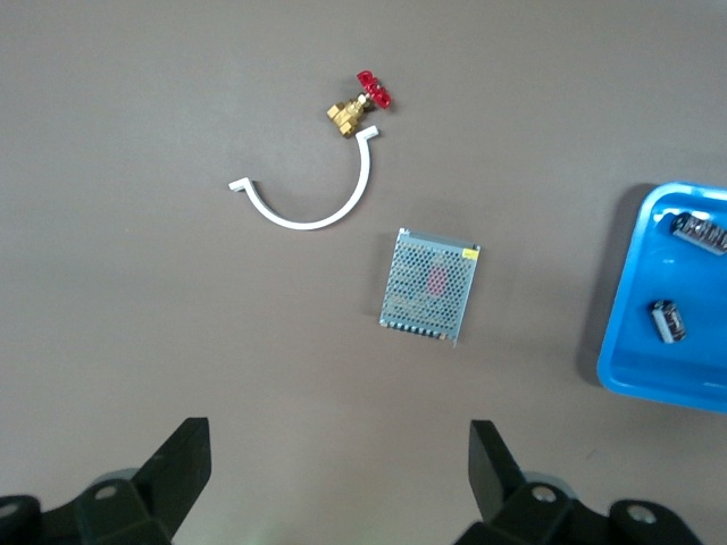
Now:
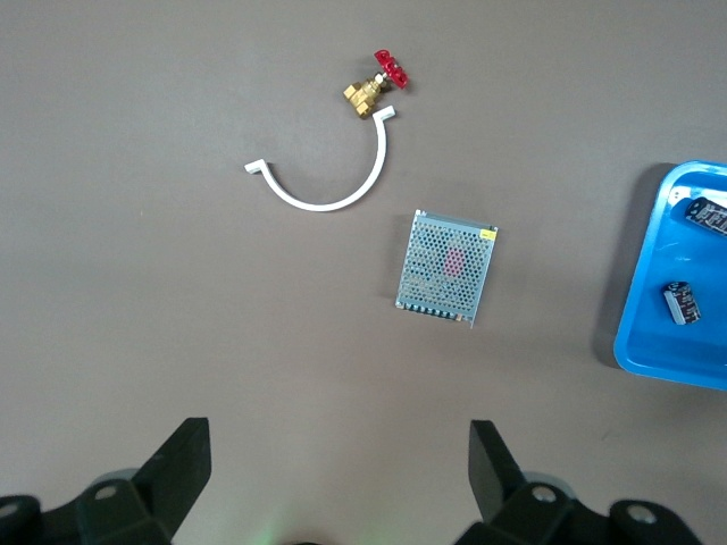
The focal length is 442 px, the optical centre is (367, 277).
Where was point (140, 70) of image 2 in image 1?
[126, 89]
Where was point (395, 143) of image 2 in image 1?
[379, 162]
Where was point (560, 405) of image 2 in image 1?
[545, 424]
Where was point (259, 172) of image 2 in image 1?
[243, 190]
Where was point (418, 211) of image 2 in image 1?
[402, 230]
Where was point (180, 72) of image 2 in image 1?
[165, 91]
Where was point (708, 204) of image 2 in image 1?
[690, 220]
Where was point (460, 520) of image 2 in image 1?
[447, 533]
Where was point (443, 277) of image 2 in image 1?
[426, 296]
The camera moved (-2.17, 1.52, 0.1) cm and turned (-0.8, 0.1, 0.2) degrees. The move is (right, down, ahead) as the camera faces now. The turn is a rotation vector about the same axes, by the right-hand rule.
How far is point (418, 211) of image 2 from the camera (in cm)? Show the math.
Match in image 1: (402, 230)
Lens distortion: small
Without the rotation = (402, 230) rotated by (0.8, -0.1, -0.2) degrees = (401, 224)
Shift in x = 401 - 418 = -17 px
Pixels from centre = 401 - 367 = 34 px
Depth = (focal length * move right - pixels from centre * move ahead) / shift = (442 * (-2.17) - 34 * 0.1) / (-17) = (-959.14 - 3.4) / (-17) = -962.54 / (-17) = 56.6 cm
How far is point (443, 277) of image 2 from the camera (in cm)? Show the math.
Match in image 1: (426, 296)
Lens distortion: small
Without the rotation = (426, 296) rotated by (0.8, -0.1, -0.2) degrees = (425, 290)
Shift in x = 425 - 443 = -18 px
Pixels from centre = 425 - 367 = 58 px
Depth = (focal length * move right - pixels from centre * move ahead) / shift = (442 * (-2.17) - 58 * 0.1) / (-18) = (-959.14 - 5.8) / (-18) = -964.94 / (-18) = 53.6 cm
